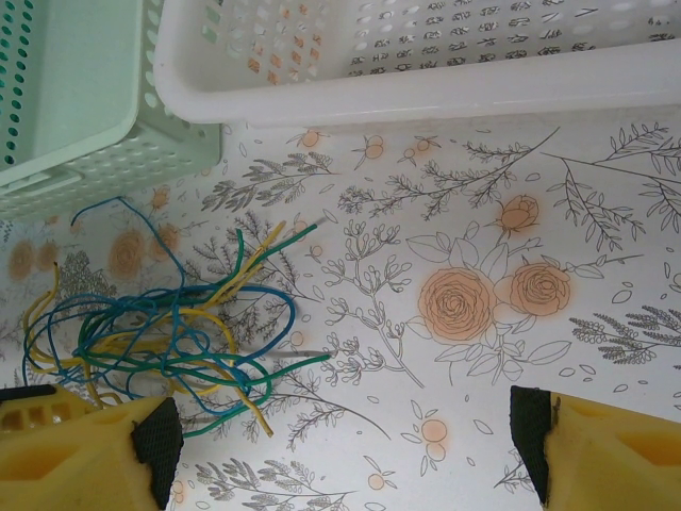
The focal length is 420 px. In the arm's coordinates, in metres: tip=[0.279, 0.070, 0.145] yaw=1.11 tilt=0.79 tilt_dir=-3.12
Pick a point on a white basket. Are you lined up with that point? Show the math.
White basket: pixel (426, 96)
Going straight down, the gripper lands at: (458, 380)
Offset right in the image: about 0.016 m (as if seen from straight overhead; perspective puts the point's pixel left of the landing spot)
Offset up in the image: about 0.093 m
Image right, in the arm's axes = (cos(yaw), sin(yaw)) = (cos(1.11), sin(1.11)) = (0.445, 0.896)
Image up, in the arm's axes = (-sin(yaw), cos(yaw)) = (-0.896, 0.445)
Move = offset right * image right + offset up * image up = 0.016 * (0.445, 0.896) + 0.093 * (-0.896, 0.445) = (-0.076, 0.056) m
Target = tip + move = (0.279, 0.070) + (-0.076, 0.056) = (0.203, 0.126) m
Length of the move = sqrt((-0.076)^2 + 0.056^2) = 0.094 m
Lined up (within 0.02 m)? 0.094 >= 0.02, so no
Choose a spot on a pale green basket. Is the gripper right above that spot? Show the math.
Pale green basket: pixel (65, 106)
Going straight down, the gripper lands at: (458, 380)
Offset right in the image: about -0.353 m
Offset up in the image: about 0.253 m
Image right, in the arm's axes = (cos(yaw), sin(yaw)) = (cos(1.11), sin(1.11)) = (0.445, 0.896)
Image up, in the arm's axes = (-sin(yaw), cos(yaw)) = (-0.896, 0.445)
Move = offset right * image right + offset up * image up = -0.353 * (0.445, 0.896) + 0.253 * (-0.896, 0.445) = (-0.384, -0.204) m
Target = tip + move = (0.279, 0.070) + (-0.384, -0.204) = (-0.105, -0.134) m
Length of the move = sqrt((-0.384)^2 + (-0.204)^2) = 0.435 m
Lined up (within 0.02 m)? 0.435 >= 0.02, so no
